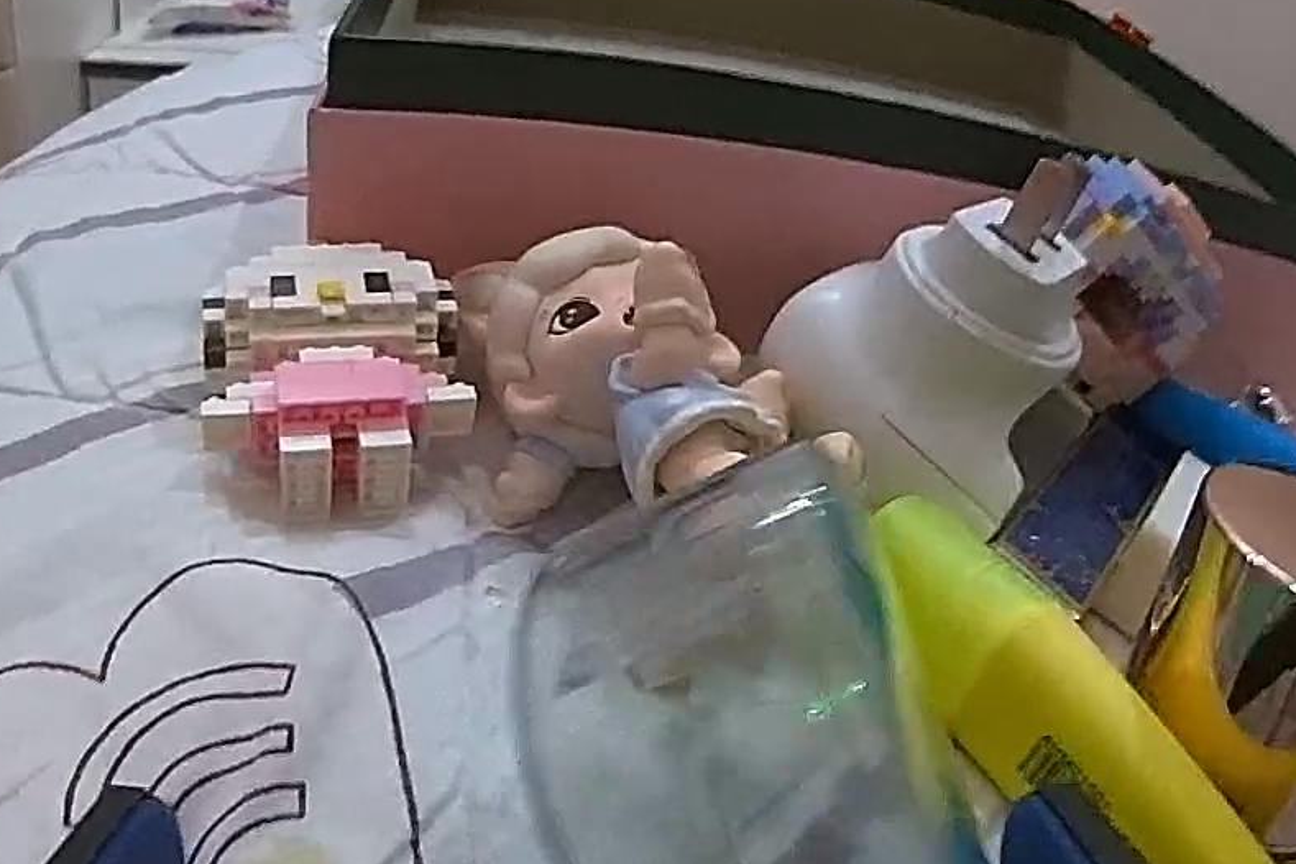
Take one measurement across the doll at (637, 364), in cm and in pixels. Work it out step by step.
Actual span ≈ 4.2 cm
Endpoints: (492, 386), (738, 350)
Span in pixels = √((738 − 492)² + (386 − 350)²) = 249 px
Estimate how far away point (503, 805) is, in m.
0.119
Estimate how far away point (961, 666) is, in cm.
12.9
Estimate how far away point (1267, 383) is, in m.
0.227
